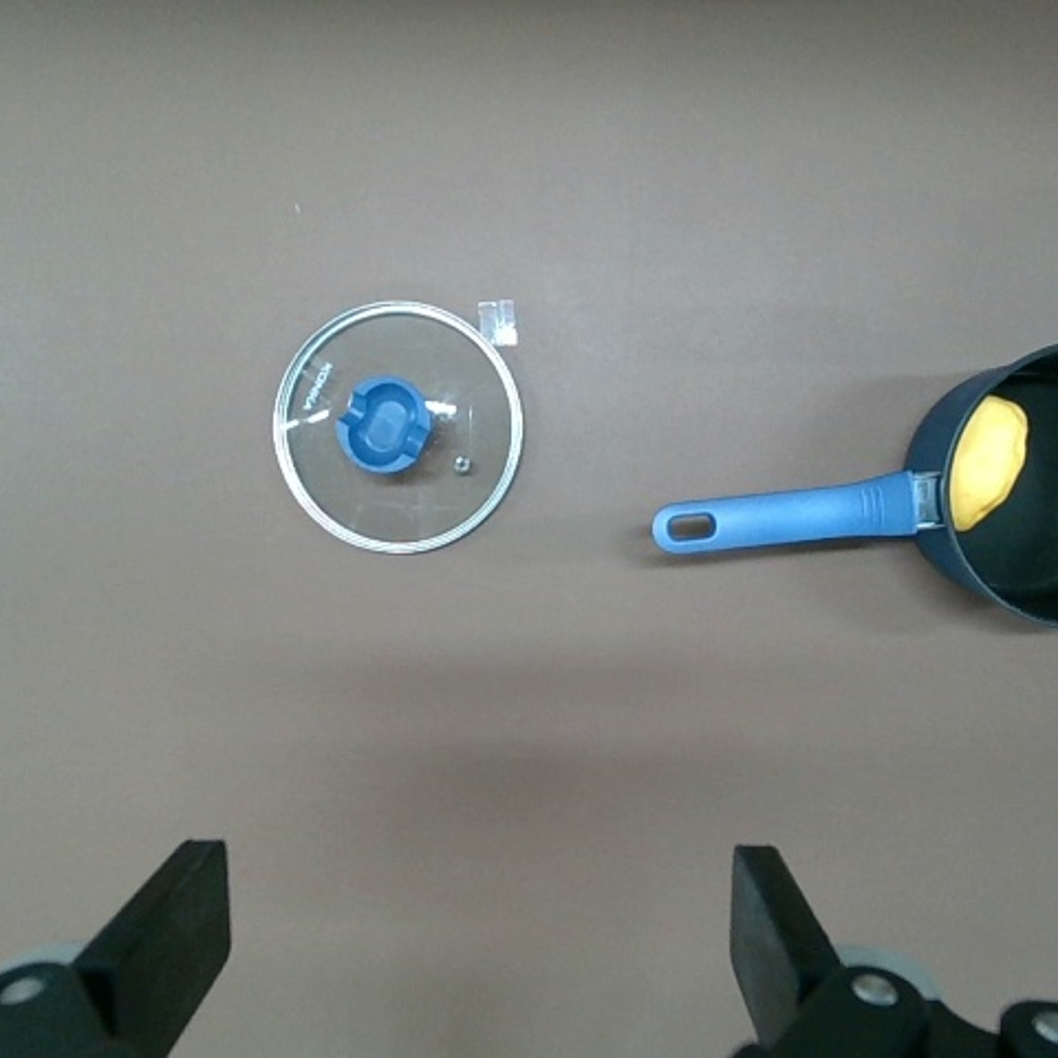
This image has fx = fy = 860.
Input: Would the blue knob be too wide to fit between fingers spread 3cm apart?
Output: yes
Input: relative to the blue knob, is the yellow potato left or right in the picture?
Output: right
Input: Considering only horizontal position, should the pot handle be moved right or left to be centred in the frame?
Output: left
